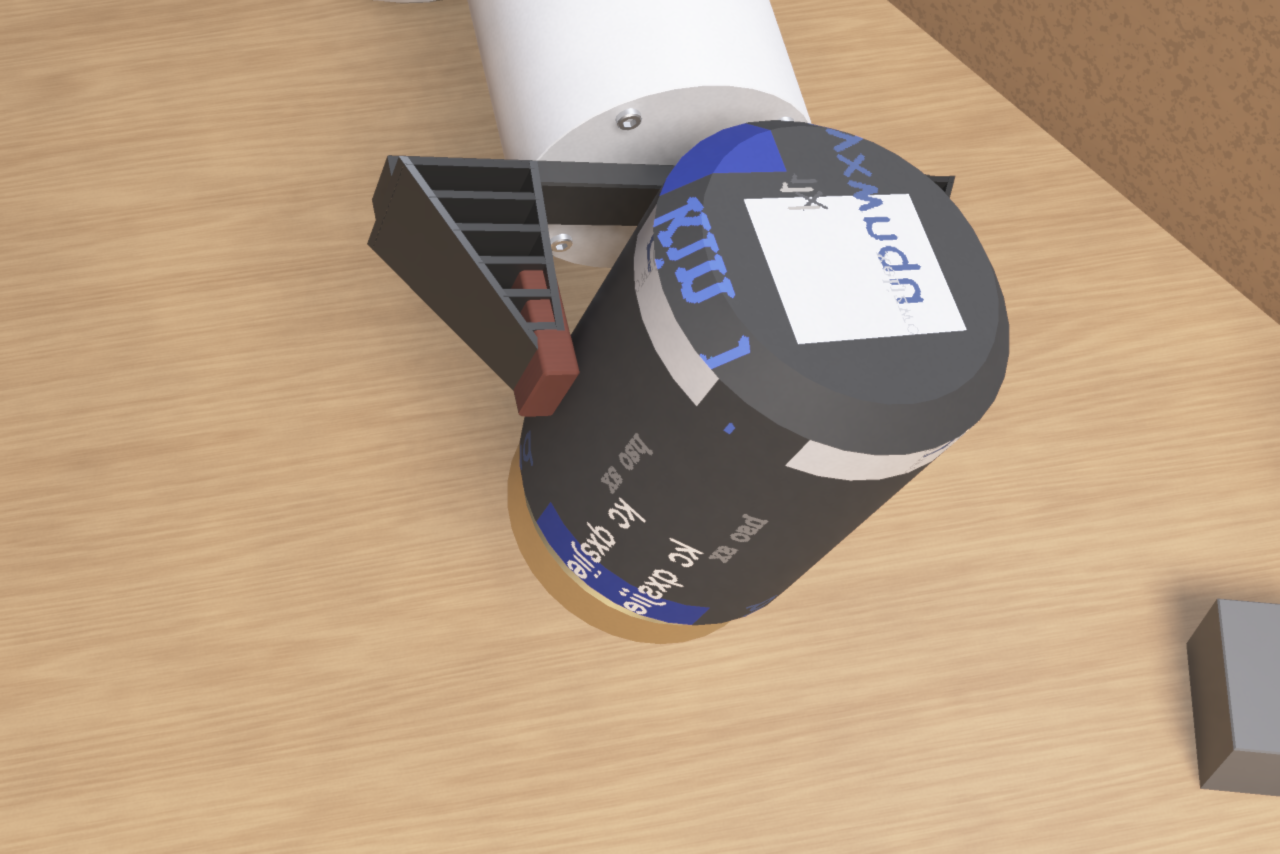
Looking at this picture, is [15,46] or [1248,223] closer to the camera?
[1248,223]

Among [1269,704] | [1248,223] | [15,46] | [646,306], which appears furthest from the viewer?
[15,46]

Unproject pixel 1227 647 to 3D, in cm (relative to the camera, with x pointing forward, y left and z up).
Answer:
(42.3, -16.5, -6.2)

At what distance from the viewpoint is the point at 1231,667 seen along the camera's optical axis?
0.420 m

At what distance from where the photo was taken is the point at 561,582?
306 millimetres

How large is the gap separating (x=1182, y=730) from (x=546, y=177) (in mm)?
272

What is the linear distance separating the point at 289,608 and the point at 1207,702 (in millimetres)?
276

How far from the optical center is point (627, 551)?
0.280 metres

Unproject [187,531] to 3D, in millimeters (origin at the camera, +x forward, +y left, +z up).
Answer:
(485, 146, -34)

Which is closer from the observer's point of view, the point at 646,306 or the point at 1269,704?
the point at 646,306

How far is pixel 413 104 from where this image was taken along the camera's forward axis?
587 mm

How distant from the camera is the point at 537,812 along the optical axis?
1.421ft

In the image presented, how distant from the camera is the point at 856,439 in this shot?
237 mm

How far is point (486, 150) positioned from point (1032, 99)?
208 mm

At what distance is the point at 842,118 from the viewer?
57.9 cm

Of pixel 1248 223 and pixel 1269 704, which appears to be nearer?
pixel 1269 704

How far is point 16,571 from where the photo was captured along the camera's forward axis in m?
0.478

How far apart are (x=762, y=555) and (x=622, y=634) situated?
0.052 meters

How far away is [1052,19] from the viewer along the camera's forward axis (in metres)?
0.538

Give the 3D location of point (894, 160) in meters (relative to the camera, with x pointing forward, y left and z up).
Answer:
(0.264, -0.045, 0.047)

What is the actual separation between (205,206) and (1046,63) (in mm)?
316

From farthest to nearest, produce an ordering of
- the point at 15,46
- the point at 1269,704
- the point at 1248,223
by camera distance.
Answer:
1. the point at 15,46
2. the point at 1248,223
3. the point at 1269,704

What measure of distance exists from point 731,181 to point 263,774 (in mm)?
271
